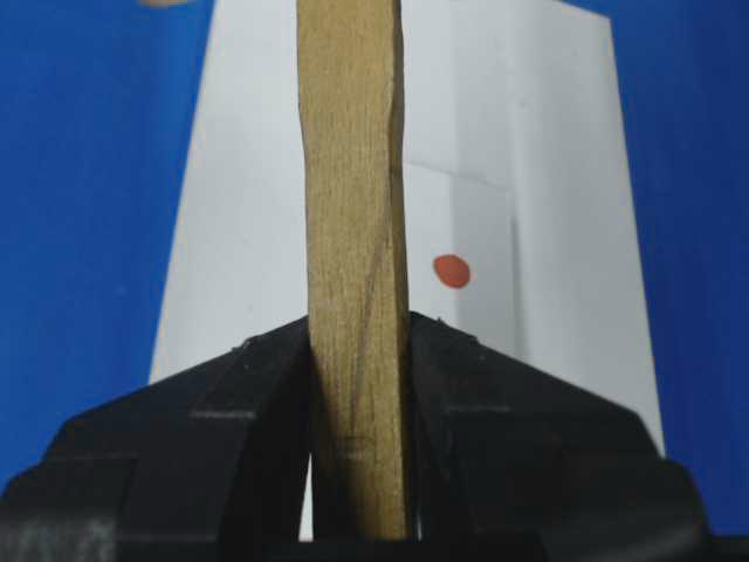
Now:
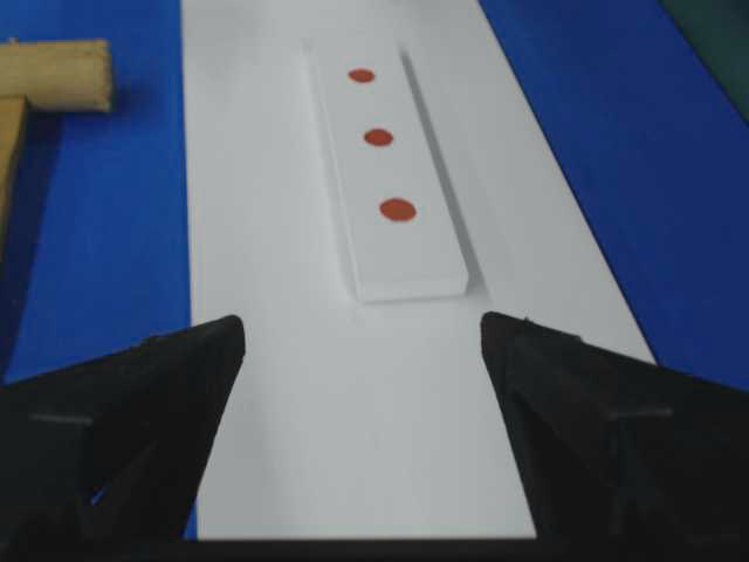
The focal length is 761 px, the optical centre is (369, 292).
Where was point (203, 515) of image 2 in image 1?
out of view
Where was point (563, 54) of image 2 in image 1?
[710, 263]
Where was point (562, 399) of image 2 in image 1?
on the gripper
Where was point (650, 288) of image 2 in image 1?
out of view
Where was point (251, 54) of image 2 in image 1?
[295, 154]
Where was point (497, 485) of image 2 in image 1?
out of view
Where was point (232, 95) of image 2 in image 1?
[251, 237]
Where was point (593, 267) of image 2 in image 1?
out of view
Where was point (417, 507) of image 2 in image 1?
out of view
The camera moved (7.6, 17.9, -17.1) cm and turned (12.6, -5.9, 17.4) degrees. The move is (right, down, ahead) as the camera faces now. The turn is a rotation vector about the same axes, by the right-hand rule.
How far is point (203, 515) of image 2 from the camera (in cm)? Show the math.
Same point in image 1: out of view, so can't triangulate
Depth: about 30.3 cm
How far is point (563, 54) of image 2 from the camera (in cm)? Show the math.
Same point in image 1: (710, 263)
Lens distortion: small
Without the rotation = (710, 263) rotated by (-12.6, 5.9, -17.4) degrees = (808, 313)
Shift in y = 313 - 54 = 259 px
Pixels from centre = 313 - 292 = 21 px
Depth = (focal length * move down - pixels from centre * move ahead) / shift = (761 * 17.9 - 21 * (-17.1)) / 259 = (13621.9 - (-359.1)) / 259 = 13981 / 259 = 54.0 cm
